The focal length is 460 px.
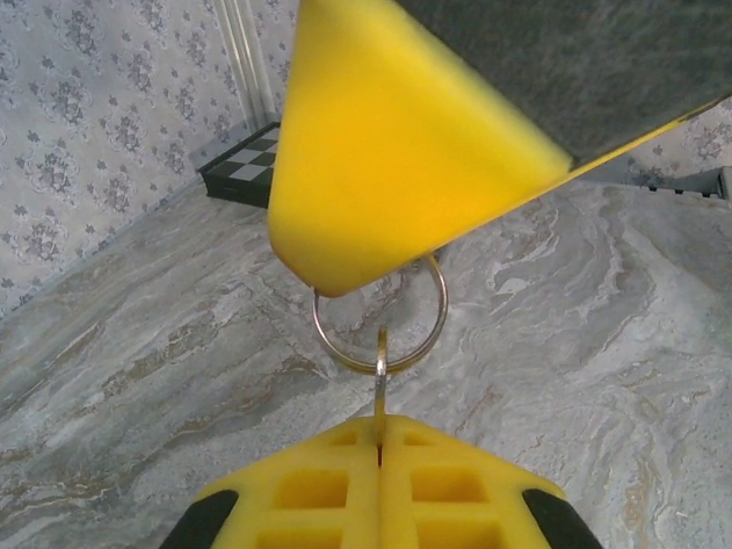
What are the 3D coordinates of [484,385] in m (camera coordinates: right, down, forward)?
(0.097, 0.091, 0.373)

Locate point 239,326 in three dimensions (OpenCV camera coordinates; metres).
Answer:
(-0.125, 0.051, 0.448)

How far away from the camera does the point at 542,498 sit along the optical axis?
0.199ft

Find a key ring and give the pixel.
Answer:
(331, 334)

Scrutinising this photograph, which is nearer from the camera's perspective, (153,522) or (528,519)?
(528,519)

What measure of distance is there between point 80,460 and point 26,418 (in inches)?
3.12

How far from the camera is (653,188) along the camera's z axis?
22.54 inches

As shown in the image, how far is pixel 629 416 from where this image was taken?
33.9 centimetres

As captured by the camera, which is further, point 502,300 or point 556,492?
point 502,300

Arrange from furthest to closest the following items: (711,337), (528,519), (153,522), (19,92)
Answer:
(19,92) > (711,337) > (153,522) > (528,519)

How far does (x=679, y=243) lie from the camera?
48.0 centimetres

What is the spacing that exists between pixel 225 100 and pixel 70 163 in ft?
0.948

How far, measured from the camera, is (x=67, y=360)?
1.414ft

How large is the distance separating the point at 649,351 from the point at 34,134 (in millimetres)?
670

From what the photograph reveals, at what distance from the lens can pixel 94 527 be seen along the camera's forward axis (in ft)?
1.008

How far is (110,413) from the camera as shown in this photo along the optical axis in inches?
14.90

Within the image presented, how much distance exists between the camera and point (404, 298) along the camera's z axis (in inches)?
18.02

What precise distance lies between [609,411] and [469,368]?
0.357 ft
